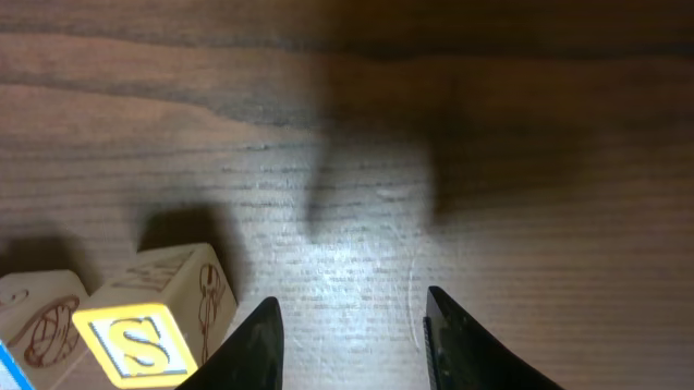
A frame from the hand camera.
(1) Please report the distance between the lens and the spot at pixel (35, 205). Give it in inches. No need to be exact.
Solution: 5 in
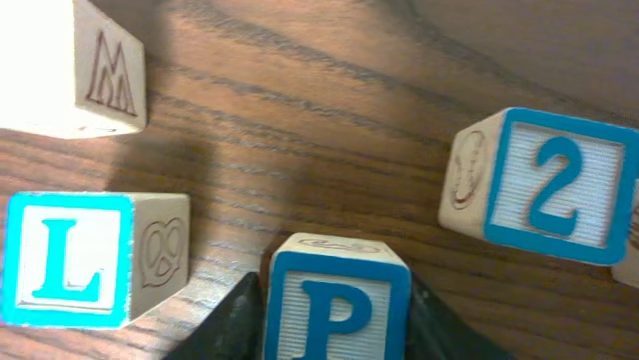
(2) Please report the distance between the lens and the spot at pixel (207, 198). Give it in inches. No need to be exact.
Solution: 4 in
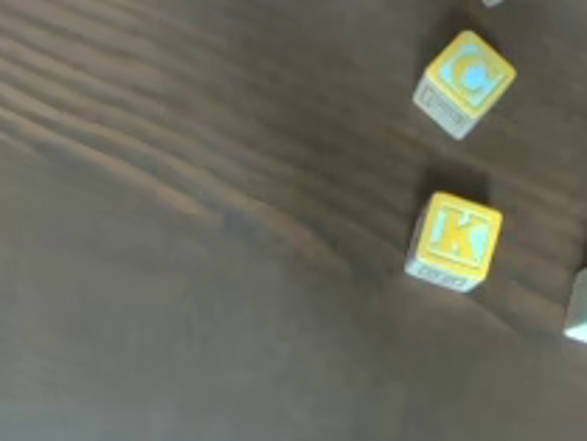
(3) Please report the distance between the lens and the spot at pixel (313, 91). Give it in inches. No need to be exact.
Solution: 16 in
